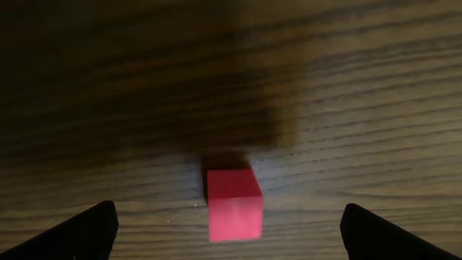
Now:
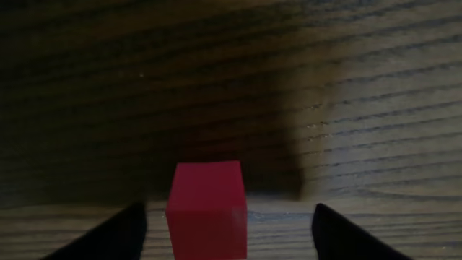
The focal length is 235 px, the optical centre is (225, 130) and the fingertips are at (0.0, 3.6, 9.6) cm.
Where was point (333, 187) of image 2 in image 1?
[318, 189]
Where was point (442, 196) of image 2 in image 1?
[395, 195]
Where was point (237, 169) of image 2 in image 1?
[252, 174]
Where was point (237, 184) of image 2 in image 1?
[254, 183]
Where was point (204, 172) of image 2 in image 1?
[228, 176]
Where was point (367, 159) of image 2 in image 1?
[341, 168]
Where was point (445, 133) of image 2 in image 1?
[393, 149]
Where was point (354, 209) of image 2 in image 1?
[331, 206]
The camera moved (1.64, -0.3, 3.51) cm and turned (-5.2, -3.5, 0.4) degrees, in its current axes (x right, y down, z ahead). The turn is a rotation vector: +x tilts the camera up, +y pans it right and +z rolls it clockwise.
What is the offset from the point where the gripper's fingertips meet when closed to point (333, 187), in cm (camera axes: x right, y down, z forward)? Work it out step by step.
Same point in image 1: (318, 189)
Lens distortion: small
Without the rotation = (318, 189) rotated by (5.2, 3.5, -0.4) degrees = (333, 167)
Parallax in y = 167 − 187 = -20 px
Pixels from centre = 167 − 130 = 37 px
Depth = (focal length × move down − pixels from centre × move ahead) / parallax = (235 × (-0.3) − 37 × 3.51) / (-20) = (-70.5 − 129.87) / (-20) = -200.37 / (-20) = 10.0 cm
Right of the camera = (x − centre x) × depth / focal length = (333 − 225) × 10.0 / 235 = 4.6 cm
Down from the camera = (y − centre y) × depth / focal length = (187 − 130) × 10.0 / 235 = 2.4 cm
From the fingertips = (right, down, depth) − fingertips = (4.6, 2.4, 10.0) − (0.0, 3.6, 9.6) = (4.6, -1.2, 0.4) cm
Between the fingers? maybe
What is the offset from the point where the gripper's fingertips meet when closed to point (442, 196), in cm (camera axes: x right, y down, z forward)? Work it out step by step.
Same point in image 1: (395, 195)
Lens distortion: small
Without the rotation = (395, 195) rotated by (5.2, 3.5, -0.4) degrees = (414, 174)
Parallax in x = 414 − 442 = -28 px
Pixels from centre = 414 − 225 = 189 px
Depth = (focal length × move right − pixels from centre × move ahead) / parallax = (235 × 1.64 − 189 × 3.51) / (-28) = (385.4 − 663.39) / (-28) = -277.99 / (-28) = 9.9 cm
Right of the camera = (x − centre x) × depth / focal length = (442 − 225) × 9.9 / 235 = 9.1 cm
Down from the camera = (y − centre y) × depth / focal length = (196 − 130) × 9.9 / 235 = 2.8 cm
From the fingertips = (right, down, depth) − fingertips = (9.1, 2.8, 9.9) − (0.0, 3.6, 9.6) = (9.1, -0.8, 0.3) cm
Between the fingers? no
